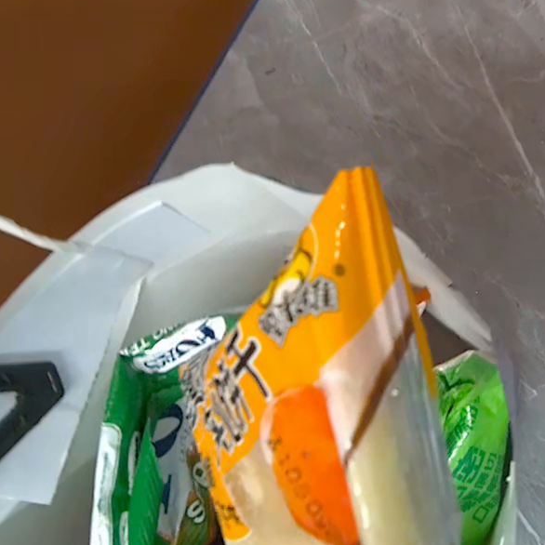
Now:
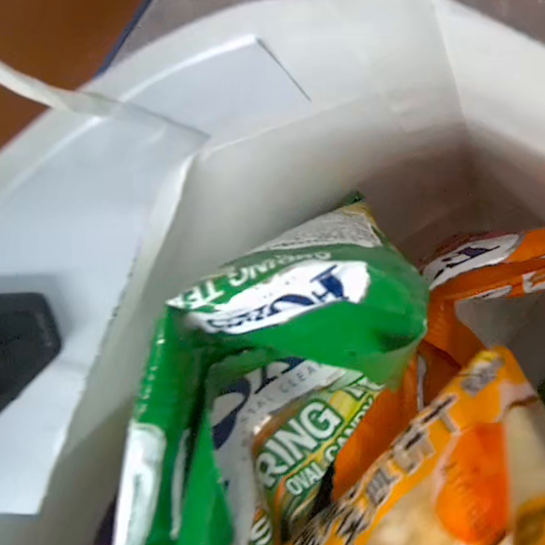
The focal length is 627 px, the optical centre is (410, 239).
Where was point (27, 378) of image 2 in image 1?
[43, 412]
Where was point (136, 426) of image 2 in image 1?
[104, 425]
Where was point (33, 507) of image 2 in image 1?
[48, 500]
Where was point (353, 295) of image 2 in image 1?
[219, 336]
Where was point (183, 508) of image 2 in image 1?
[135, 478]
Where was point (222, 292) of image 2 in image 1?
[149, 343]
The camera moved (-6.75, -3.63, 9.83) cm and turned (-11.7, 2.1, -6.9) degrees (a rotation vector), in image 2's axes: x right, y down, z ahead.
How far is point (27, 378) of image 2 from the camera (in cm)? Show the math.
Same point in image 1: (43, 412)
Lens distortion: small, but non-square pixels can throw off triangulation
Depth by eye ≈ 14.3 cm
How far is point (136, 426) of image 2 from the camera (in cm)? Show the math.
Same point in image 1: (104, 425)
Lens distortion: small, but non-square pixels can throw off triangulation
Depth by eye ≈ 12.9 cm
